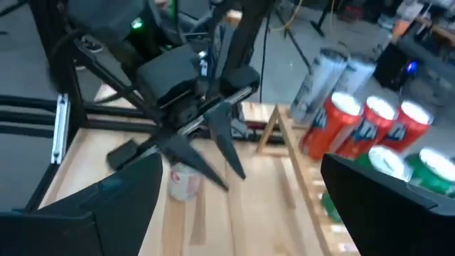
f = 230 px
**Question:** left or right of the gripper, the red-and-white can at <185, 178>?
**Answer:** Easy: left.

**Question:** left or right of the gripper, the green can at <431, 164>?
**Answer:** Easy: right.

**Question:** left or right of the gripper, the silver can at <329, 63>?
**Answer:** Easy: right.

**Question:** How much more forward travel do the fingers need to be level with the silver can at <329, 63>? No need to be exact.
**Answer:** Estimated 33 centimetres.

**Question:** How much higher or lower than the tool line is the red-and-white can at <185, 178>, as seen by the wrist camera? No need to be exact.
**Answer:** I'd say 19 centimetres down.

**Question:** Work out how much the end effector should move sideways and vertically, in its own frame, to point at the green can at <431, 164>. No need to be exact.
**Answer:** Aligning the claw with the green can at <431, 164> in the end effector's frame takes 26 centimetres right and 10 centimetres down.

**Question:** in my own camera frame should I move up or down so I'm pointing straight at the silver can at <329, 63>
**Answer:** It has to go up to point at the silver can at <329, 63>.

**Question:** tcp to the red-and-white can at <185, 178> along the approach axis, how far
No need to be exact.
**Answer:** Approx. 28 centimetres.

